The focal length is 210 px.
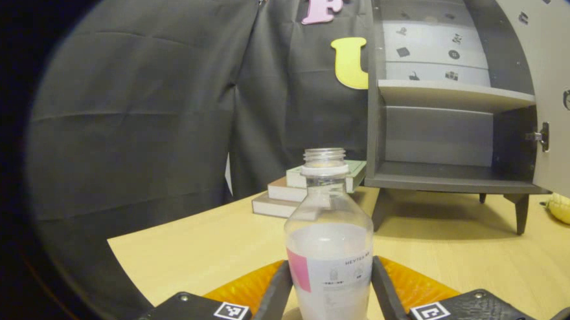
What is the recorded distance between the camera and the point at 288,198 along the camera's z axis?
54.6 centimetres

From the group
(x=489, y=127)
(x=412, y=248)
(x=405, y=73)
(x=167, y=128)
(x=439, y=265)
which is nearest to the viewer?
(x=439, y=265)

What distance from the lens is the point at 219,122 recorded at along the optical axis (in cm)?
102.1

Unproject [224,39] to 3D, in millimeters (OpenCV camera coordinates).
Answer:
(-389, -755, 956)

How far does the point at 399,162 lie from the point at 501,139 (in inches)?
12.98

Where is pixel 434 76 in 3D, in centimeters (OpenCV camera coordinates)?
(45.3, -30.9, 47.6)

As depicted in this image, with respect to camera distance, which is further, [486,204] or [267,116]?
[267,116]

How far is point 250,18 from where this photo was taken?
106.1 cm

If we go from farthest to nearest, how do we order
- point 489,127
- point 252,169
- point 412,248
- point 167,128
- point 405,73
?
point 252,169 > point 167,128 > point 405,73 > point 489,127 > point 412,248

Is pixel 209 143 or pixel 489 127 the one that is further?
pixel 209 143

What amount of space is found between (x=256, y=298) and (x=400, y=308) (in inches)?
3.04

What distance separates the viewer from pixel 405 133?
0.539 meters

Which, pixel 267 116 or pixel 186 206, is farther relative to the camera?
pixel 267 116

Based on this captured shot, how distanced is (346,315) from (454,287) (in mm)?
221

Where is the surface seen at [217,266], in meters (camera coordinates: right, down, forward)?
(-0.129, 0.208, 0.307)

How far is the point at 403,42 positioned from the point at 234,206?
838 mm

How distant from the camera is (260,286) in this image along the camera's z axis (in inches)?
4.22

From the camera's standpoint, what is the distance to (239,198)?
3.886ft

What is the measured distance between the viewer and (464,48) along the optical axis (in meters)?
0.393

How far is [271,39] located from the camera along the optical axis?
3.283ft

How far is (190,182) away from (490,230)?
1117 mm

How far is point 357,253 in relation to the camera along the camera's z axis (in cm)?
10.2

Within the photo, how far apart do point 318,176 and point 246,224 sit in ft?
1.394
